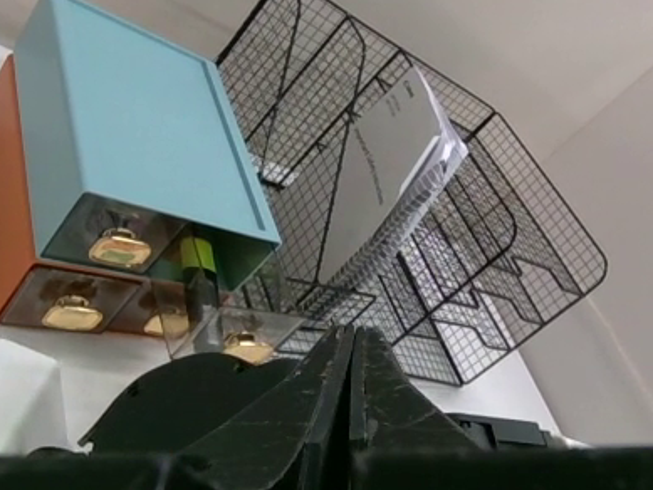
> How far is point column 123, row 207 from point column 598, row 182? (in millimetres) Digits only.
833
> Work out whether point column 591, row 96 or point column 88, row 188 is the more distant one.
point column 591, row 96
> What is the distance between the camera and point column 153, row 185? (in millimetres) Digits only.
466
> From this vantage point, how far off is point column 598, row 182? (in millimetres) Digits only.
1037
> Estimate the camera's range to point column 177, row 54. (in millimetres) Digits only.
615
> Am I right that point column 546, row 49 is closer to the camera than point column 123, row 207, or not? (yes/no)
no
